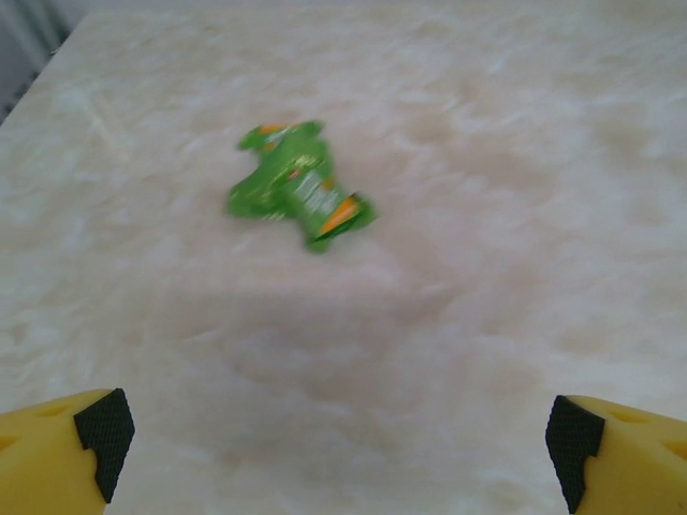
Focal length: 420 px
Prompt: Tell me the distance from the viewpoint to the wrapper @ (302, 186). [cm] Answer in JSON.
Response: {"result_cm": 25.6}

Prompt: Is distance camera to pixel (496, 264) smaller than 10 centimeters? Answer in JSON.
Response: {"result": false}

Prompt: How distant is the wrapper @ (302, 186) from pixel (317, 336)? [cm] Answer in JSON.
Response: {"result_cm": 9.1}

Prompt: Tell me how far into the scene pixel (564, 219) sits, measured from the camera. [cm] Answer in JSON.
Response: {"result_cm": 26.0}

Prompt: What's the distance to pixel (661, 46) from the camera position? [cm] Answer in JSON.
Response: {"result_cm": 35.6}

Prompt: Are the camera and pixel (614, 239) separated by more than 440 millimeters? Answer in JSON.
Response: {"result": false}

